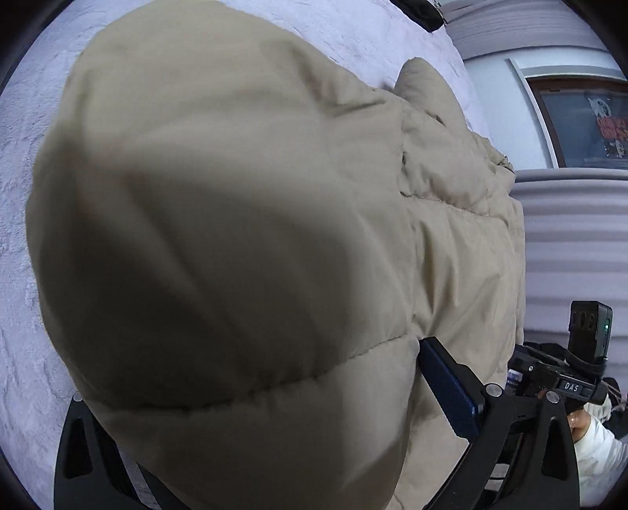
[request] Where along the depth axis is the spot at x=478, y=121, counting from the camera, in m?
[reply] 0.473
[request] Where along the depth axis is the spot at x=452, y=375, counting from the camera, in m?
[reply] 0.075
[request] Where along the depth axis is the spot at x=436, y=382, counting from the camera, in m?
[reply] 0.084
